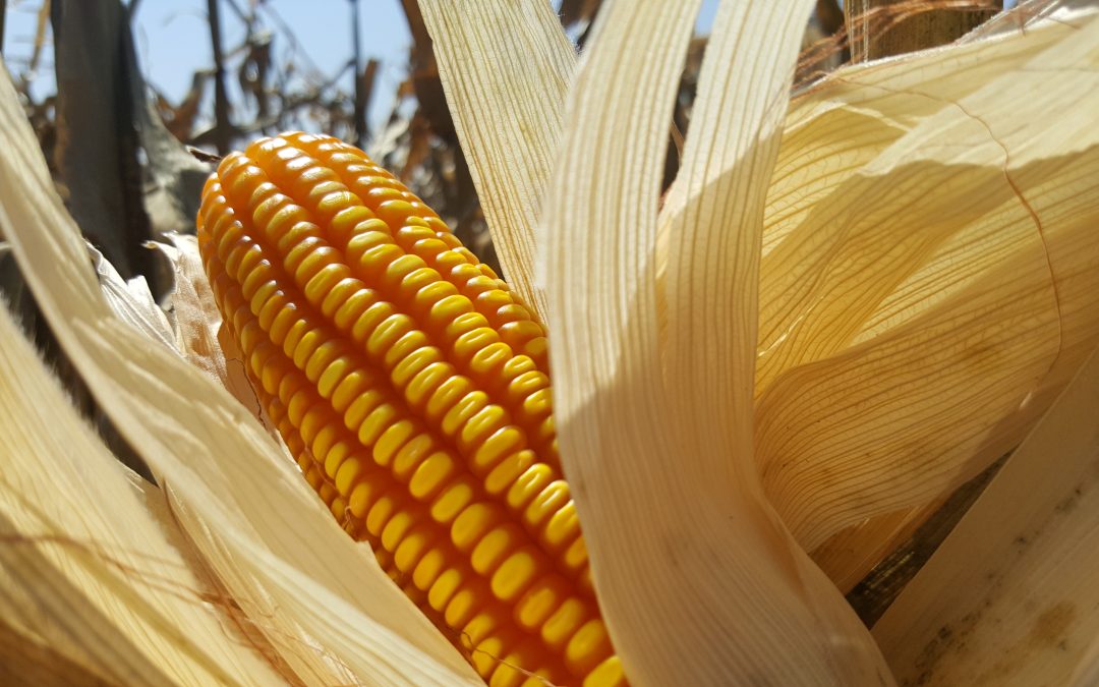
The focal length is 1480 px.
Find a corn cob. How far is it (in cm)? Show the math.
Position in the image: (409, 401)
Edges: (255, 141), (580, 683)
Span in the image = √((580 − 255)² + (683 − 141)²) = 632 px
Real span ≈ 11.5 cm
Depth = focal length × real span / span in the image = 1480 × 11.5 / 632 = 26.9 cm
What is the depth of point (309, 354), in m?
0.278
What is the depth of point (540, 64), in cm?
30.5
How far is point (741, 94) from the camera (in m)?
0.230
